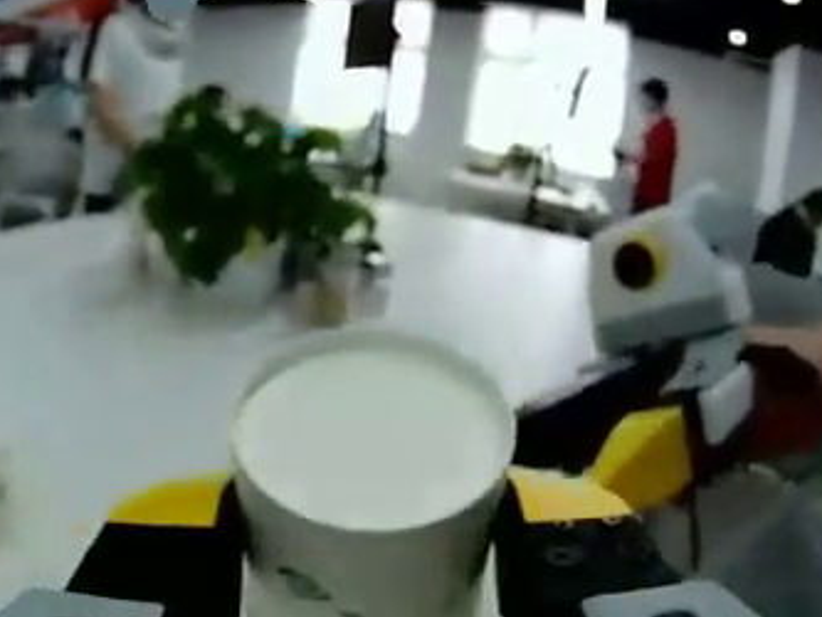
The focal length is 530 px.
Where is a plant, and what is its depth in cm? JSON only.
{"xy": [225, 181], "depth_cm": 66.1}
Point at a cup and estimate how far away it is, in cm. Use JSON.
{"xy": [373, 438], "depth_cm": 9.2}
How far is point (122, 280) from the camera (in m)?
0.84
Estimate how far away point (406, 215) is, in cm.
180.5
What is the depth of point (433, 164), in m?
5.54
